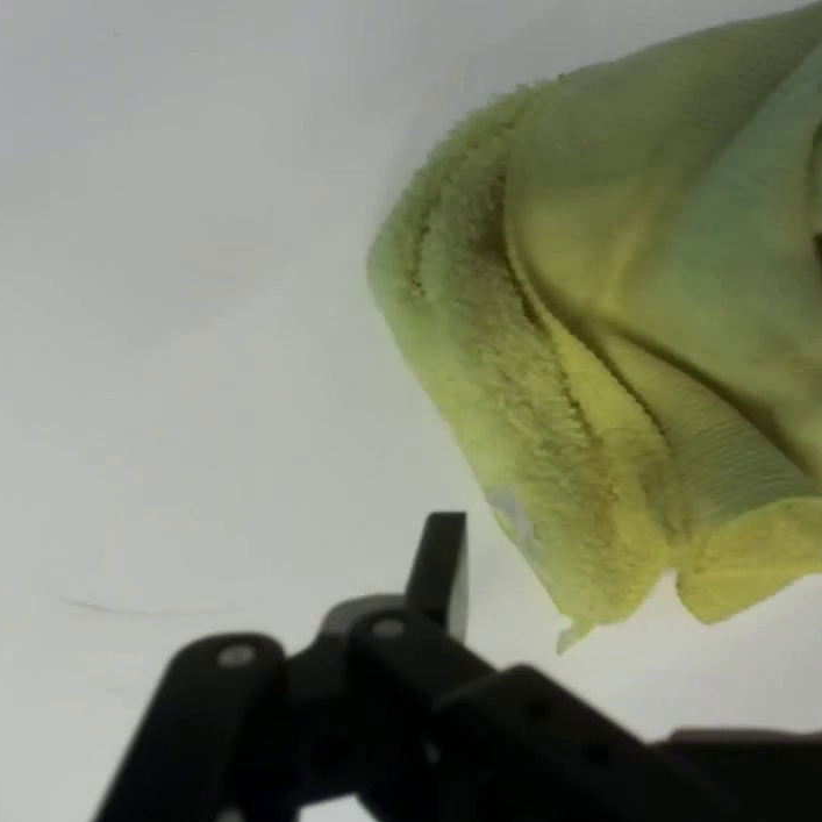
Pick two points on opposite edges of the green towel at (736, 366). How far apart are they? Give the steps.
Actual size ≈ 13.0 cm
Edges: (637, 52), (803, 574)
Apparent size = √((803 - 637)² + (574 - 52)²) = 548 px
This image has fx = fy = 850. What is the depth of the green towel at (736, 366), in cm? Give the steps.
Distance = focal length · actual size / apparent size = 850 · 13.0 / 548 = 20.2 cm
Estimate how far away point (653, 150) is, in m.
0.192
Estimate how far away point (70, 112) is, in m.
0.240
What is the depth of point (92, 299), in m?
0.259
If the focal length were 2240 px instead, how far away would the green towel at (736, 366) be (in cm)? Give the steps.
Distance = focal length · actual size / apparent size = 2240 · 13.0 / 548 = 53.1 cm
